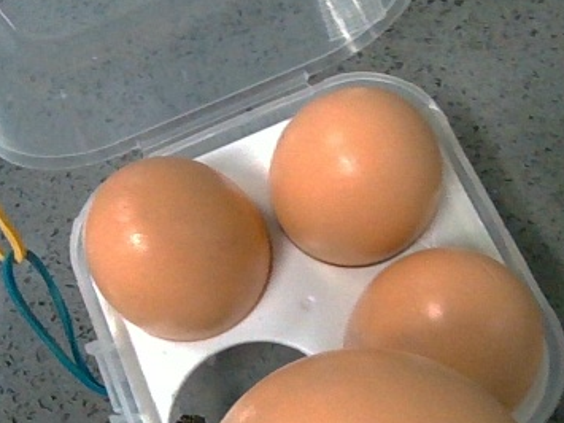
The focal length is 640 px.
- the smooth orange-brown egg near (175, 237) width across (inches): 1.7
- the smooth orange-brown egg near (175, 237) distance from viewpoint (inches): 5.2
